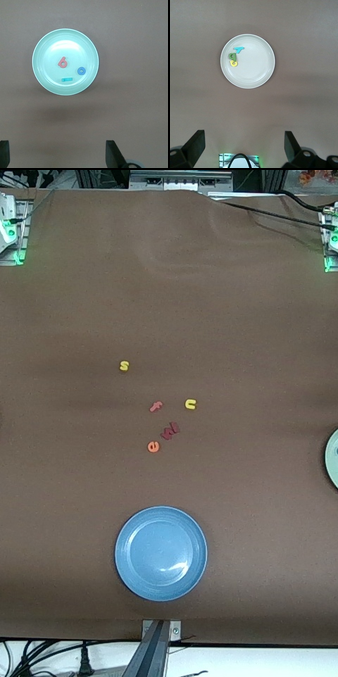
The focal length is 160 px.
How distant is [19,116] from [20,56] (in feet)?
0.642

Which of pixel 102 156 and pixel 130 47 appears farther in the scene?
pixel 102 156

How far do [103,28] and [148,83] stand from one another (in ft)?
0.743

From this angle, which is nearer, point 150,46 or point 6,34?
point 6,34

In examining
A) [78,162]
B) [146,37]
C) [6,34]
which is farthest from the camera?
[78,162]

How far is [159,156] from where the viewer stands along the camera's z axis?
593 mm

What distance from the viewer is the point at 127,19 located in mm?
500

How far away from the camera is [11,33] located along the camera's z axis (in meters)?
0.473

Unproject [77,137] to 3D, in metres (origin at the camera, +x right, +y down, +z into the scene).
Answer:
(-0.022, 0.181, 0.553)

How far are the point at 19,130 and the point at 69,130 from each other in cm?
17.0

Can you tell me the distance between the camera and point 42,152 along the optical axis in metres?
0.551

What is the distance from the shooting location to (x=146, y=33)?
513mm

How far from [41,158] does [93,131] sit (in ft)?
0.670

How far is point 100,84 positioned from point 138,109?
0.495 feet

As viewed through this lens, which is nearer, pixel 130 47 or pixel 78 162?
pixel 130 47

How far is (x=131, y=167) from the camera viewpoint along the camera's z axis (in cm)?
10.8

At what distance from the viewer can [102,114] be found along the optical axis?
21.52 inches

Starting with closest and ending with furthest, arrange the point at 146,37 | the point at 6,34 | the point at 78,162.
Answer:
the point at 6,34 < the point at 146,37 < the point at 78,162

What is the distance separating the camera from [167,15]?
0.509 m

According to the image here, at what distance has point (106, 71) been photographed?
0.522 metres

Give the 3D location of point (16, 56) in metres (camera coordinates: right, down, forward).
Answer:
(-0.207, -0.084, 0.487)

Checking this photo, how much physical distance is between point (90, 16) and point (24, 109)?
35.6cm

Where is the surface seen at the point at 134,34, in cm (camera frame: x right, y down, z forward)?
(15.1, -15.1, 51.0)
